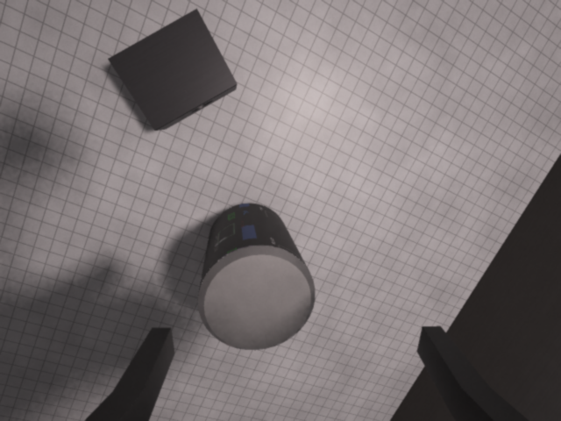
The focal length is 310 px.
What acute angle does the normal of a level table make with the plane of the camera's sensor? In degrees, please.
72°
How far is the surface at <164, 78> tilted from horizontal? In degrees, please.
0°
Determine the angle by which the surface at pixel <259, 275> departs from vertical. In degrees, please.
90°
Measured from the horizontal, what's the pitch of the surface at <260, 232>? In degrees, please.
90°
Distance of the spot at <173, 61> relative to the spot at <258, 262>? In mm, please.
148 mm
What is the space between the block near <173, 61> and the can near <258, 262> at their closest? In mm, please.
84 mm
